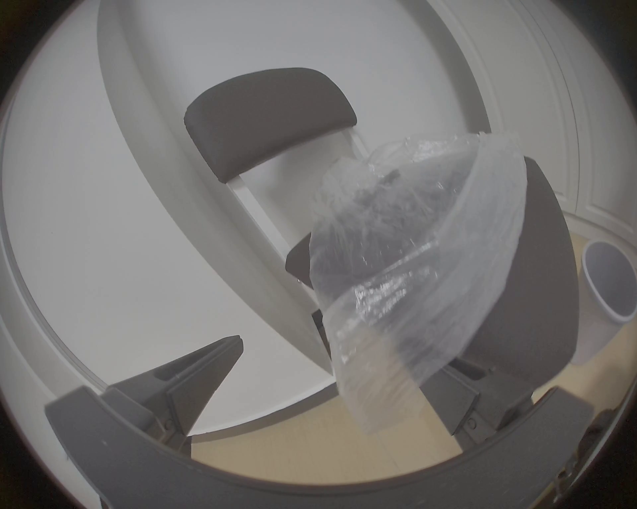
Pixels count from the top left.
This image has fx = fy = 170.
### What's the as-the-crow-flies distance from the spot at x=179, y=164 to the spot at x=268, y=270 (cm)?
Roughly 37.9 cm.

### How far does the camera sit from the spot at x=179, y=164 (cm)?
Approximately 29.1 cm.

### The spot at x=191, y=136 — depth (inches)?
It's 8.6 in away.

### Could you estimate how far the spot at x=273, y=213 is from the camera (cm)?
It's about 49.7 cm away.

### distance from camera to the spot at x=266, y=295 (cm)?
Close to 37.1 cm.

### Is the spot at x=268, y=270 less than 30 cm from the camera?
No

